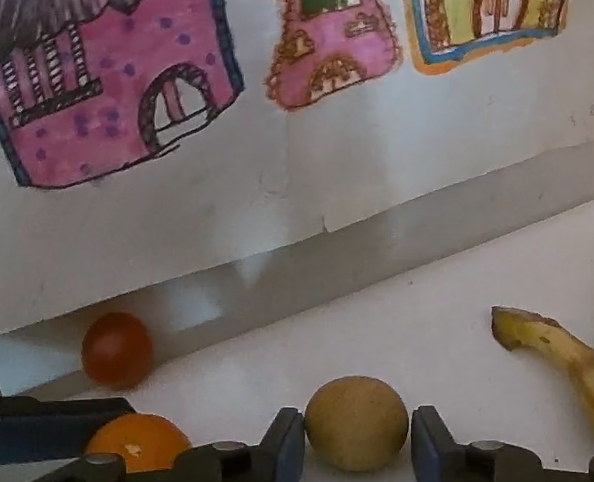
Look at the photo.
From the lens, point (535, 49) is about 20.9 centimetres away.
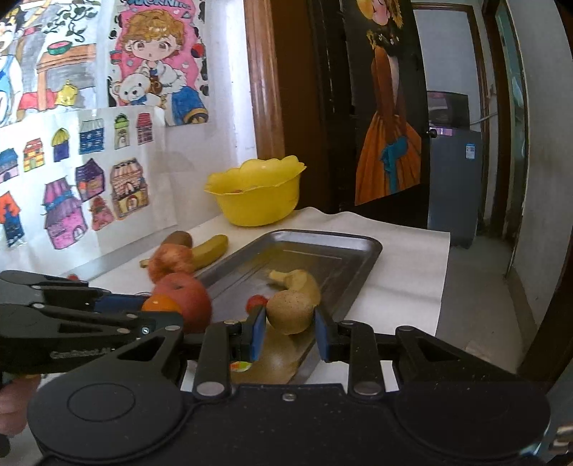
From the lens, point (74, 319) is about 10.4 centimetres away.
